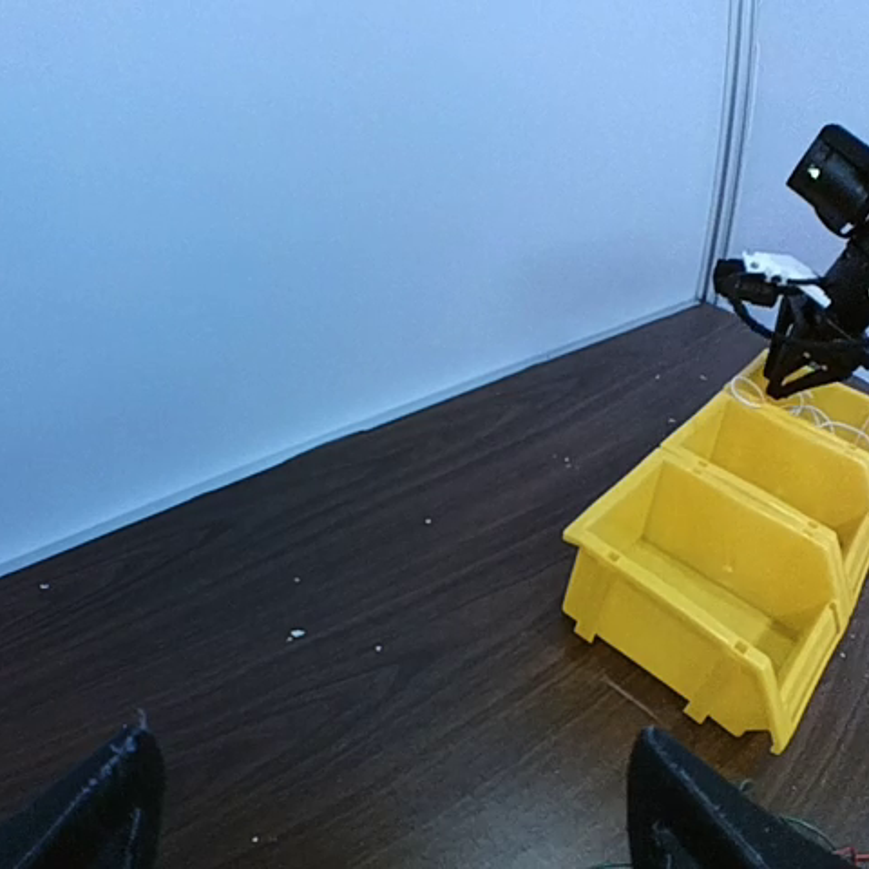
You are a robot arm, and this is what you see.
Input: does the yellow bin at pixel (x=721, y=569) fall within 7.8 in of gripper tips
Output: No.
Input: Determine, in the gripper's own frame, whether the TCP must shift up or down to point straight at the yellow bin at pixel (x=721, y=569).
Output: Down.
